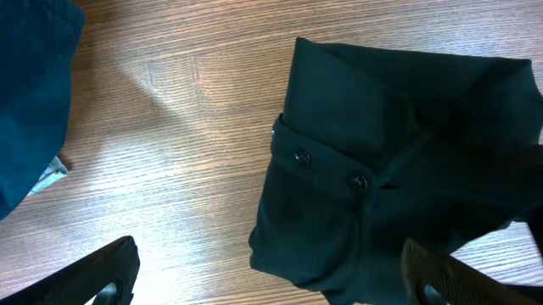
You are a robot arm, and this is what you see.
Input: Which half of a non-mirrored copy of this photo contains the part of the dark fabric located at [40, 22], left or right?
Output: Left
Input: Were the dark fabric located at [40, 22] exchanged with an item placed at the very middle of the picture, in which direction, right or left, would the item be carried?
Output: Left
